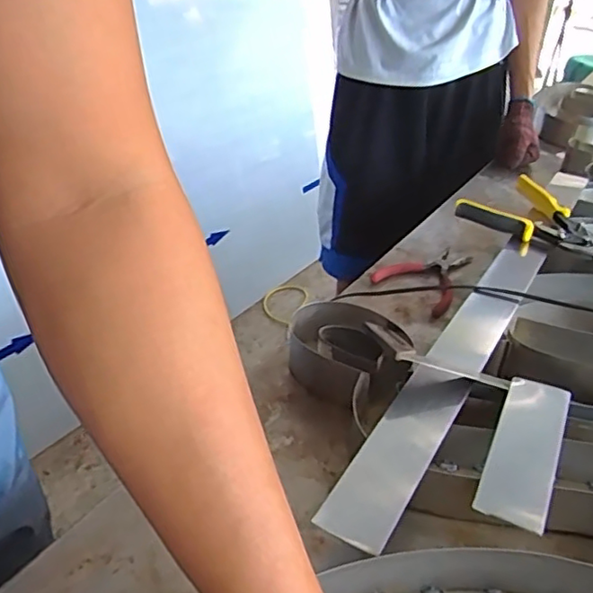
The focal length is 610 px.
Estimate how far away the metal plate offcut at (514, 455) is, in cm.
48.6
